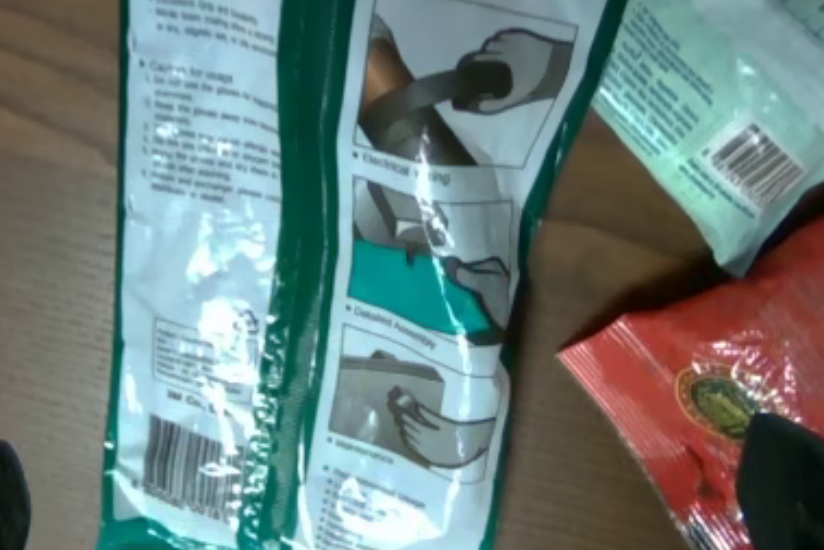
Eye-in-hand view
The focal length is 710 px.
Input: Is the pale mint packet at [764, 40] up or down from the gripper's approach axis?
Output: Up
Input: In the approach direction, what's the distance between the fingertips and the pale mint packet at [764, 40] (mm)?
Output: 103 millimeters
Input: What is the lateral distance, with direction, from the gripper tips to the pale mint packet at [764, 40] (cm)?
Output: Right: 9.6 centimeters
